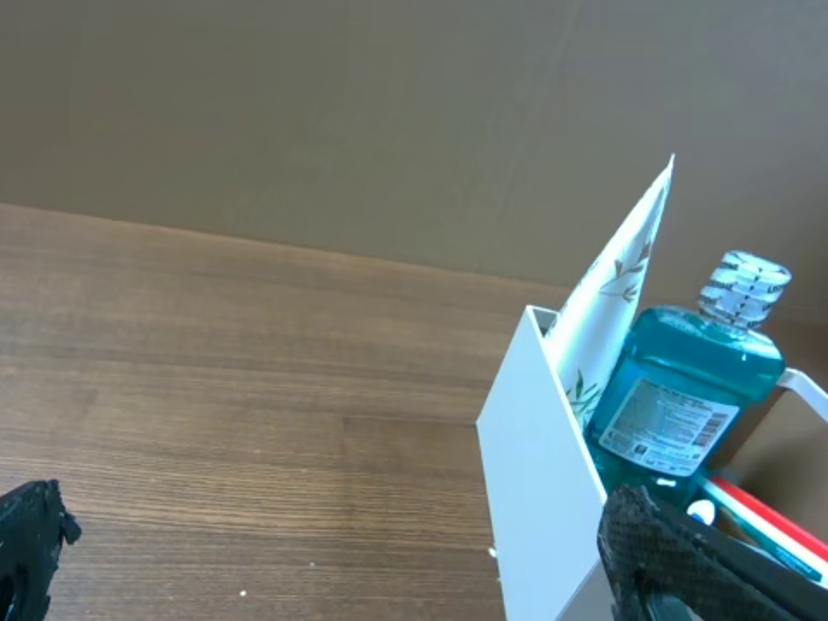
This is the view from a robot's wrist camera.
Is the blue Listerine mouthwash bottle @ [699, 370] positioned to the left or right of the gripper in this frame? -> right
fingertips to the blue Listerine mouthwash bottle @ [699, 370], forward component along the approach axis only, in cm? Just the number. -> 19.2
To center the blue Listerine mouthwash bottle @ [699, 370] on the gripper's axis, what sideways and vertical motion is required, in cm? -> right by 20.3, down by 9.2
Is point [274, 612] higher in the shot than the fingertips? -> no
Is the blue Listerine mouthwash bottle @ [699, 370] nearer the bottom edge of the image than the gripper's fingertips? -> no
